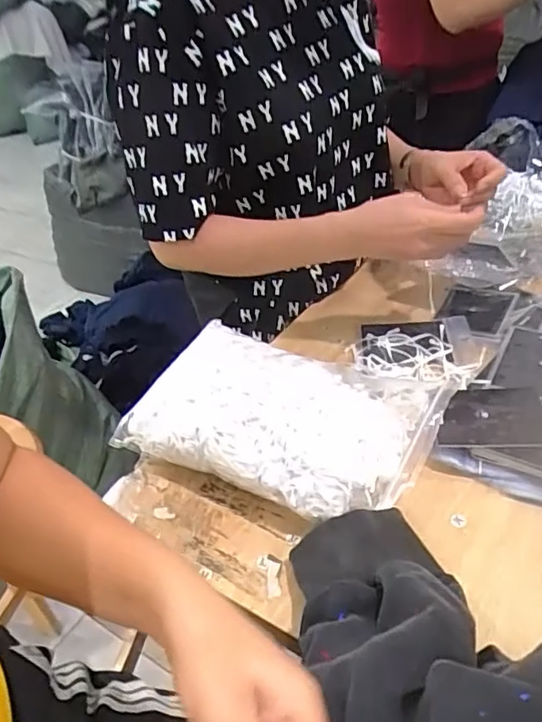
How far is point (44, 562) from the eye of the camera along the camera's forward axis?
1.161 ft

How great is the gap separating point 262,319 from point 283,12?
14.01 inches

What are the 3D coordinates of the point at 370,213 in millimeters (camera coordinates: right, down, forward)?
(101, -149, 570)

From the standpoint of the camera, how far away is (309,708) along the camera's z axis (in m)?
0.271

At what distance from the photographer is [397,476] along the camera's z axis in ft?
1.552

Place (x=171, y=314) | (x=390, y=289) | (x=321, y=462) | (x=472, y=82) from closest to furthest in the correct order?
(x=321, y=462), (x=390, y=289), (x=472, y=82), (x=171, y=314)

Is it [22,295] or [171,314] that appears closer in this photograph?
[22,295]

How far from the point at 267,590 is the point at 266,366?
0.630ft

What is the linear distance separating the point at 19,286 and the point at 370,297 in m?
0.835

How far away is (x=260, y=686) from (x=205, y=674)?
29 millimetres

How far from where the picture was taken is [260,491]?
0.470 metres

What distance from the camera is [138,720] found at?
0.443 metres

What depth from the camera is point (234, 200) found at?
2.184 ft

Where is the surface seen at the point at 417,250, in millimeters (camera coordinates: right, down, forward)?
(149, -113, 577)

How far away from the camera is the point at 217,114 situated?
0.599 metres

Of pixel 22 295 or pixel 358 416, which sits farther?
pixel 22 295

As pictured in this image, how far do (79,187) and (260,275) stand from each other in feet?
5.788

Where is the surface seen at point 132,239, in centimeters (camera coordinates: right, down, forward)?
(-53.1, -46.8, 217.7)

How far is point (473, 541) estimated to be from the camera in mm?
453

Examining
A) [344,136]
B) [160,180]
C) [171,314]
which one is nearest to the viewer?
[160,180]

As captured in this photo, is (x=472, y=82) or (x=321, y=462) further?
(x=472, y=82)

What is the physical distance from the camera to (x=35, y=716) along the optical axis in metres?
0.407

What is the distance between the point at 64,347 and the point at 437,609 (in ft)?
6.675
